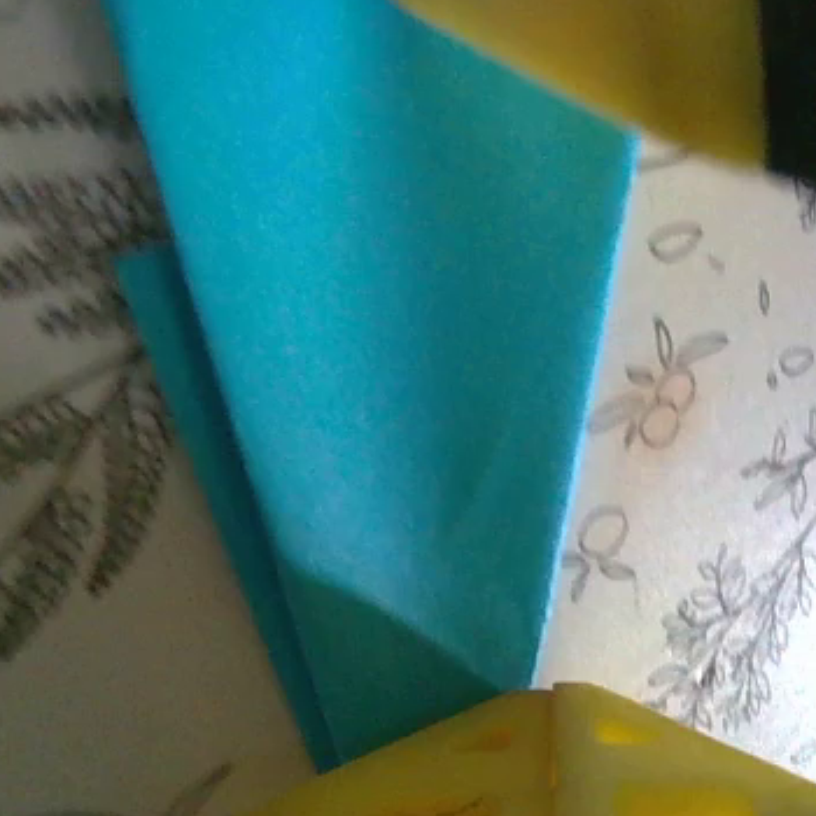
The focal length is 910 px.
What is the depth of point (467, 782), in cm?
7.1
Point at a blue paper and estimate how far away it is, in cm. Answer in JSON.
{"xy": [397, 215], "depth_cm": 7.2}
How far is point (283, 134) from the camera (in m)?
0.066
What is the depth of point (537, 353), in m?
0.082
